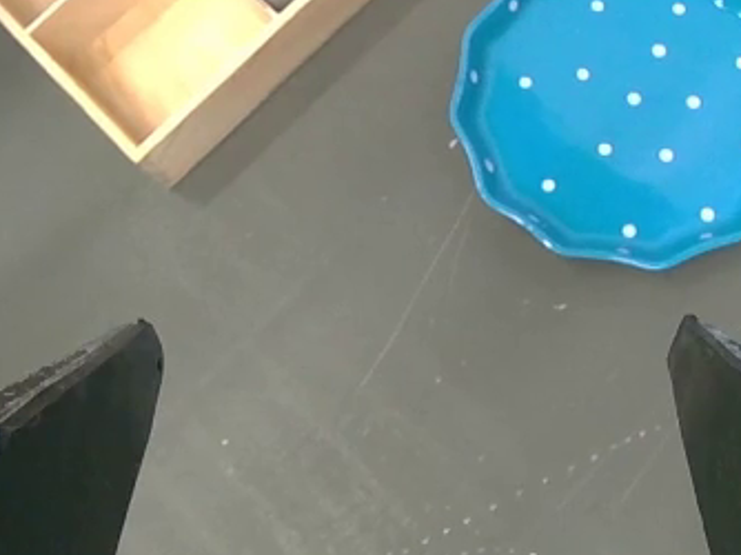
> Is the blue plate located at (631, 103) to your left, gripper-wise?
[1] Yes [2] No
[2]
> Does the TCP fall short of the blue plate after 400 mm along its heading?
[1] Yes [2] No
[2]
